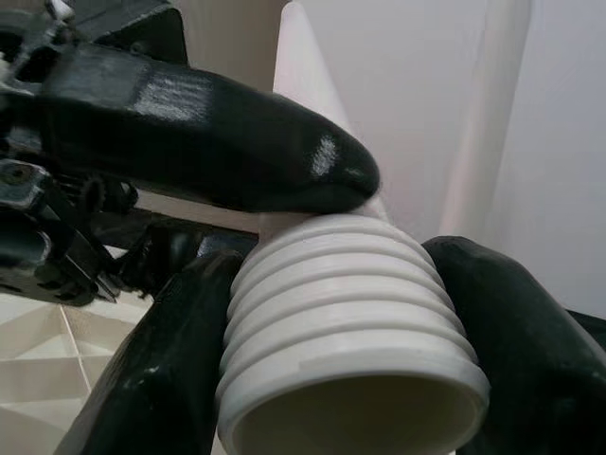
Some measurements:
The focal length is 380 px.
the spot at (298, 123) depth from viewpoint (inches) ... 2.5
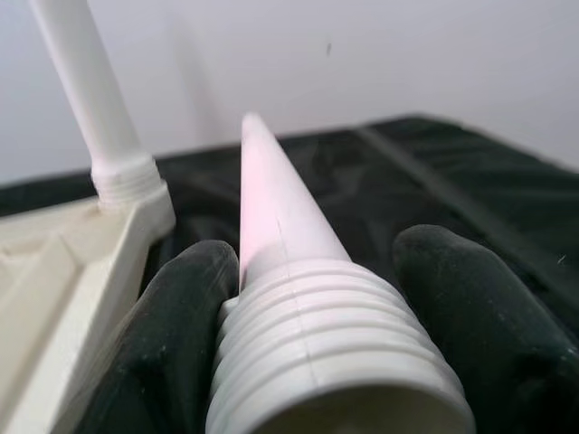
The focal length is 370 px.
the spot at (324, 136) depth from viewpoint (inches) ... 17.6
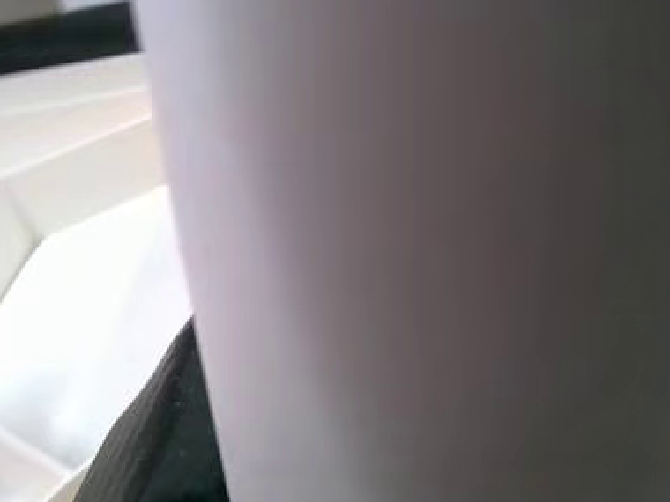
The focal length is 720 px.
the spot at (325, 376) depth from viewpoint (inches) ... 2.2
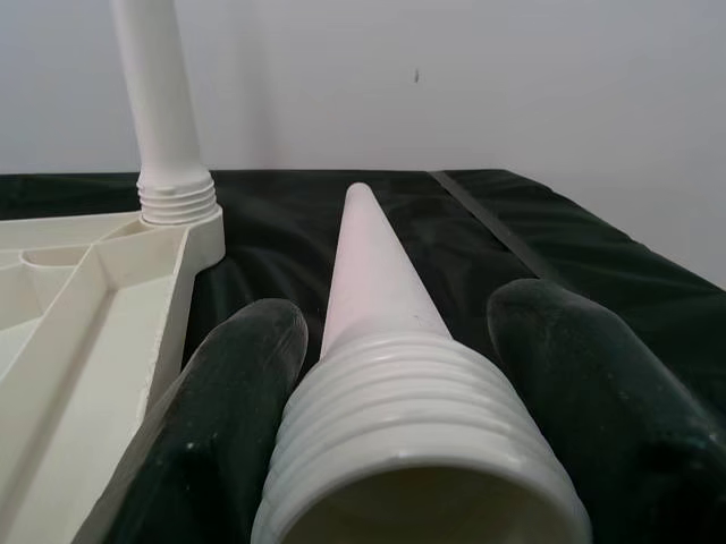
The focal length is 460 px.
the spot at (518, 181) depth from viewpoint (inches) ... 19.8
